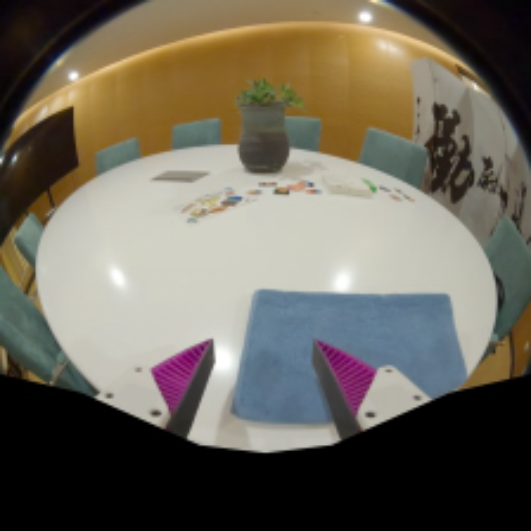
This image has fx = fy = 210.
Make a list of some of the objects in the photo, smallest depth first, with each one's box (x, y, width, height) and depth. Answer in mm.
- blue towel: [232, 289, 235, 135], 228 mm
- dark ceramic plant pot: [239, 102, 50, 71], 642 mm
- gray notebook: [152, 171, 57, 12], 778 mm
- teal chair: [358, 128, 71, 59], 985 mm
- teal chair: [95, 137, 45, 38], 1308 mm
- teal chair: [284, 116, 38, 36], 1372 mm
- teal chair: [171, 119, 49, 30], 1502 mm

